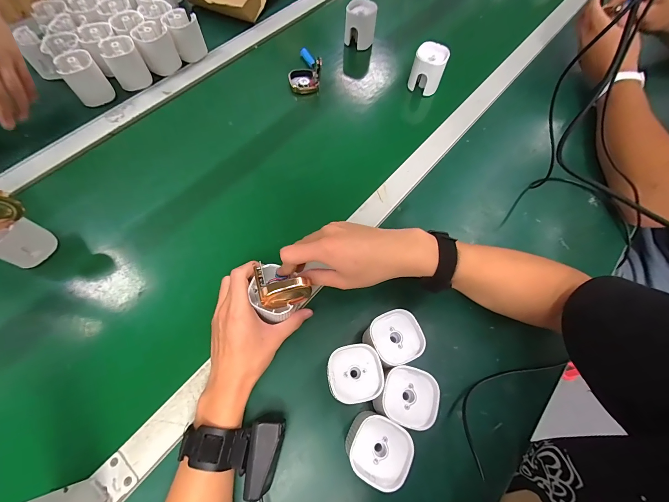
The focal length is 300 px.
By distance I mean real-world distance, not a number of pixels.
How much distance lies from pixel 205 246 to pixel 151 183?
145mm

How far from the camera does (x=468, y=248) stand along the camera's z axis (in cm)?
33.6

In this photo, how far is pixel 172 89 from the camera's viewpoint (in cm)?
56.2

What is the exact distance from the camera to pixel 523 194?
48.3 centimetres

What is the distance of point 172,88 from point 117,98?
0.328 feet

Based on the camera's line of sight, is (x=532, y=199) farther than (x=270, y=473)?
Yes

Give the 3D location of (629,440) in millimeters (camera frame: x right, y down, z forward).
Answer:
(230, 147, 236)

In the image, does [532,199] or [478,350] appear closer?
[478,350]

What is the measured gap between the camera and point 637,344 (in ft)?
0.770

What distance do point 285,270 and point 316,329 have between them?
0.341 feet

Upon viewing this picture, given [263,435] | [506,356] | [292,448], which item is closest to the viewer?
[263,435]

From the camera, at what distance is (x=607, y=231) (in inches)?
18.22

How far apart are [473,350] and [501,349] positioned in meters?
0.036

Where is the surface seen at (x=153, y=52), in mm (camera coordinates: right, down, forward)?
(-325, -356, 544)

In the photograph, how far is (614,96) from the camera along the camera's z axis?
20.48 inches

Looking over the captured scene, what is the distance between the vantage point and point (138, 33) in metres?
0.535

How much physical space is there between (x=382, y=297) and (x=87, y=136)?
0.551m

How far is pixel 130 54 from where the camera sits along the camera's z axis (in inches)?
20.38

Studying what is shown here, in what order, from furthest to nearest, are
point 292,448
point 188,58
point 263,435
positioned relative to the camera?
1. point 188,58
2. point 292,448
3. point 263,435

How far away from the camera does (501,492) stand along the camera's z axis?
1.065 ft

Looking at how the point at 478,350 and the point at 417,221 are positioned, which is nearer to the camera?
the point at 478,350

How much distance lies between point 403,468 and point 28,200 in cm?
60.1

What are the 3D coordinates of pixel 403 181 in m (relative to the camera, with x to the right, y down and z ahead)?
(0.110, -0.111, 0.485)
